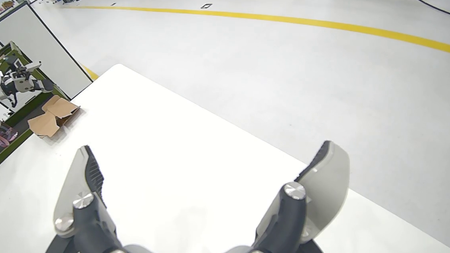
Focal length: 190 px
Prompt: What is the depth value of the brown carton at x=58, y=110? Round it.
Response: Approximately 60 centimeters.

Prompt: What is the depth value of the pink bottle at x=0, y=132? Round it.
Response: Approximately 90 centimeters.

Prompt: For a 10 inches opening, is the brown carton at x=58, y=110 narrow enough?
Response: yes

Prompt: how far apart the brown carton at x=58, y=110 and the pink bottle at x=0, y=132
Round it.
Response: Around 64 centimeters, point to point.

